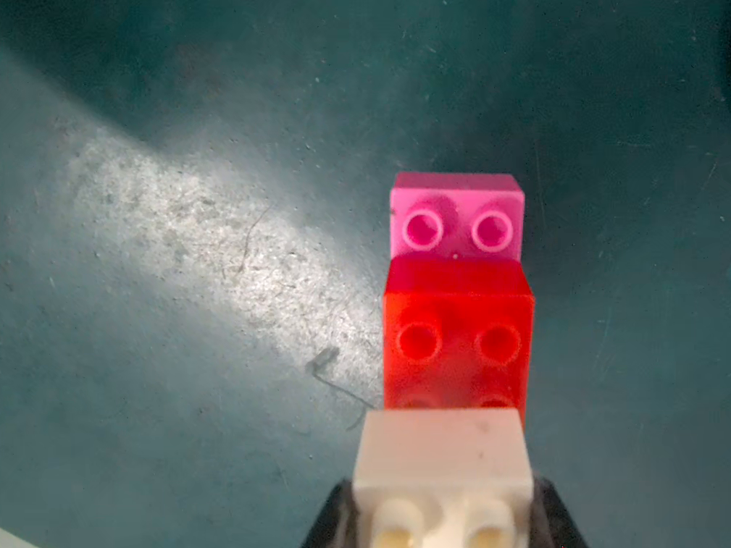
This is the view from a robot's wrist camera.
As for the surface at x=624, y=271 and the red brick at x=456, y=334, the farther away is the surface at x=624, y=271.
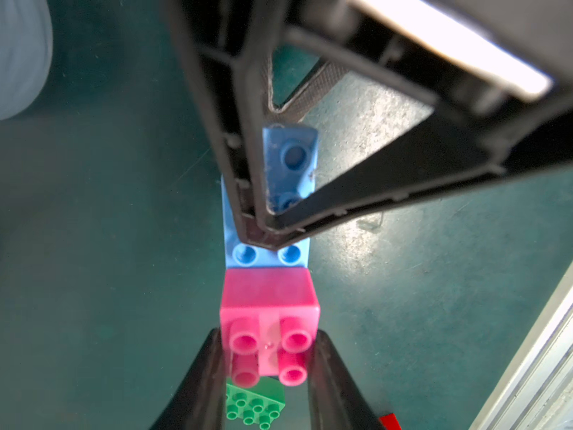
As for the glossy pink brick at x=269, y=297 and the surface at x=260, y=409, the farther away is the surface at x=260, y=409.
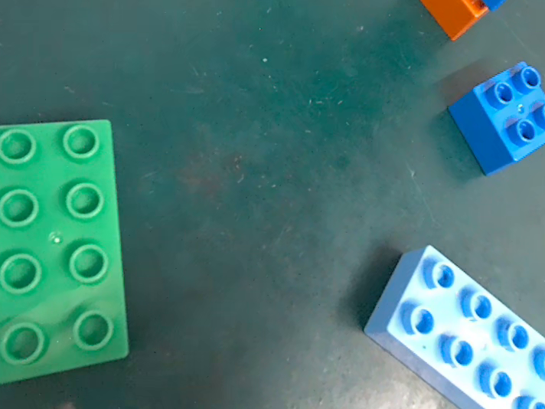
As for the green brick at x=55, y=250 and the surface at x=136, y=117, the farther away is the surface at x=136, y=117.
